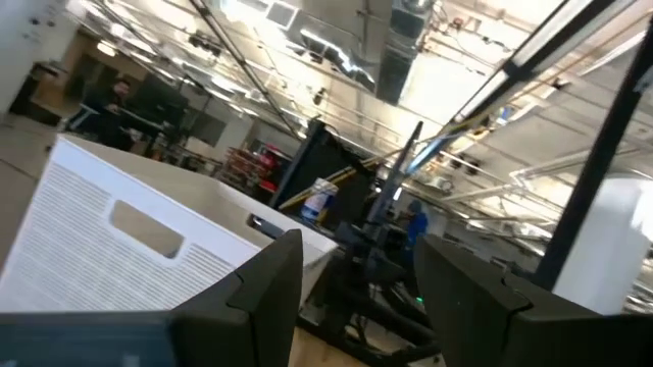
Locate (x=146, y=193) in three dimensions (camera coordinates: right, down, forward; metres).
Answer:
(-0.180, 0.006, 0.322)

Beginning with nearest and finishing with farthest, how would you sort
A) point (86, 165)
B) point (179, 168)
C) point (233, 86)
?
point (86, 165), point (179, 168), point (233, 86)

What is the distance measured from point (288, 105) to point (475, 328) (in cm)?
575.6

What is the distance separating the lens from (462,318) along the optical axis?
0.245 feet

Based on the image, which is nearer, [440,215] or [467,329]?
[467,329]

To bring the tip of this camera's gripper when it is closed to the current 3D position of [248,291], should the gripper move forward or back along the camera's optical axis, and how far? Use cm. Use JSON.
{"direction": "back", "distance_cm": 4.4}

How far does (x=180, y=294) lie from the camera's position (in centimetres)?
31.6

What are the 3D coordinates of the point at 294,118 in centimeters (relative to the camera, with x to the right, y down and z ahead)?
(-59.8, -116.8, 563.8)

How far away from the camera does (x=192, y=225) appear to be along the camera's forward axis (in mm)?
313

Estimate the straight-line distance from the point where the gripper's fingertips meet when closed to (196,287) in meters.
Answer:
0.26

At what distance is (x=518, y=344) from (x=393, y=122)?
5693 millimetres

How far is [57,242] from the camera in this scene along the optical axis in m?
0.34

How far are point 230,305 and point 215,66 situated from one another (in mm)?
5920

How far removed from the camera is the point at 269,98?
5544 mm

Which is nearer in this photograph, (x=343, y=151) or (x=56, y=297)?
(x=56, y=297)

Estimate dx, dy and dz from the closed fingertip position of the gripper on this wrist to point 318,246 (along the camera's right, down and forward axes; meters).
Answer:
(-0.031, 0.098, 0.544)

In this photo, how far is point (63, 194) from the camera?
340 millimetres

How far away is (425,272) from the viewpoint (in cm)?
9.5

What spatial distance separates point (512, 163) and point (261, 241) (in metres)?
5.59

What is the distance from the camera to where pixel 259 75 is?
5459 mm

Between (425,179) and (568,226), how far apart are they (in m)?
5.03

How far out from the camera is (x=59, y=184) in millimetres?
340

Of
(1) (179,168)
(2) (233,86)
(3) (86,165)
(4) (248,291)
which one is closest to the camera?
(4) (248,291)

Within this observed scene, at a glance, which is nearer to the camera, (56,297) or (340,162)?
(56,297)

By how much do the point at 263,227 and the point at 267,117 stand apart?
5161 mm

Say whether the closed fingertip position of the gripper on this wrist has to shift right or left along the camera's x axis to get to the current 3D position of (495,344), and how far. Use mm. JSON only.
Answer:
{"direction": "right", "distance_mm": 22}

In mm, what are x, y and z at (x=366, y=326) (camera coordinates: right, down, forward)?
(113, 421, 993)
